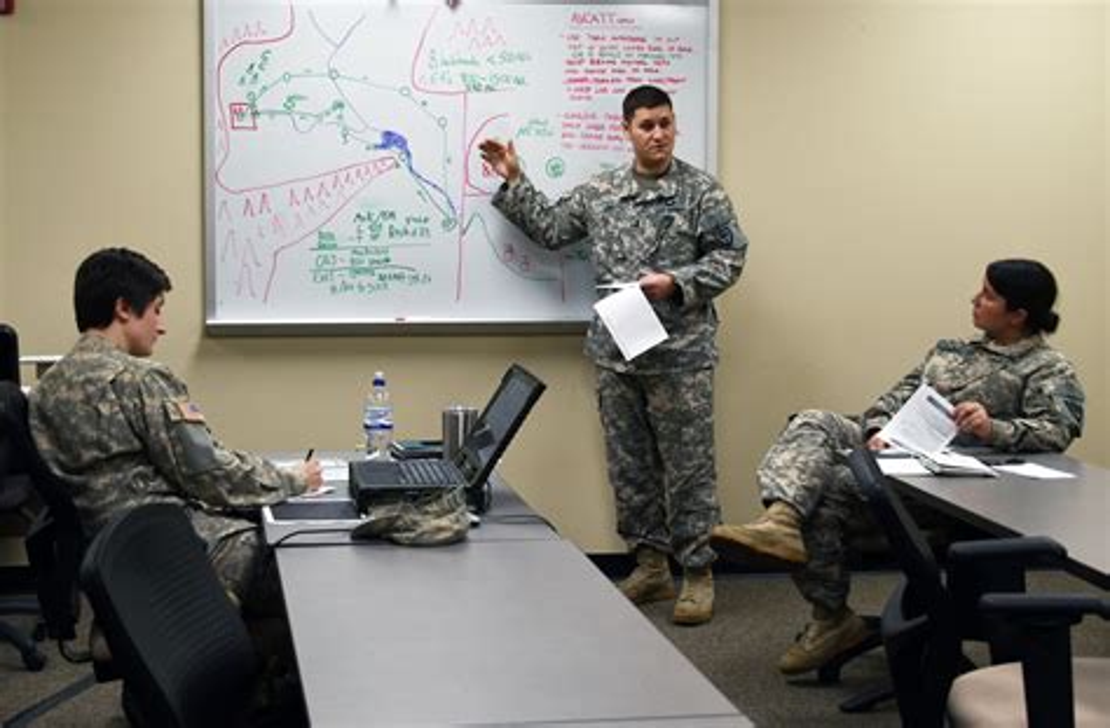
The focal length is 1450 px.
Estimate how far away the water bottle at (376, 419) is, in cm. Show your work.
Edges: (375, 372), (382, 456)
Real size ≈ 22.3 cm
Size in the image = √((382 - 375)² + (456 - 372)²) = 84 px
Depth = focal length · real size / size in the image = 1450 · 22.3 / 84 = 384.9 cm
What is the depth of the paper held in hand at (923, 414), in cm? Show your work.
Edges: (940, 393), (894, 448)
Real size ≈ 17.5 cm
Size in the image = √((940 - 894)² + (448 - 393)²) = 72 px
Depth = focal length · real size / size in the image = 1450 · 17.5 / 72 = 352.4 cm
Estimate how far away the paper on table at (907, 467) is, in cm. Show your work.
Edges: (880, 469), (929, 469)
Real size ≈ 11.7 cm
Size in the image = 929 - 880 = 49 px
Depth = focal length · real size / size in the image = 1450 · 11.7 / 49 = 346.2 cm
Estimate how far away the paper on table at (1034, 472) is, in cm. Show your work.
Edges: (998, 465), (1075, 477)
Real size ≈ 18.6 cm
Size in the image = √((1075 - 998)² + (477 - 465)²) = 78 px
Depth = focal length · real size / size in the image = 1450 · 18.6 / 78 = 345.8 cm
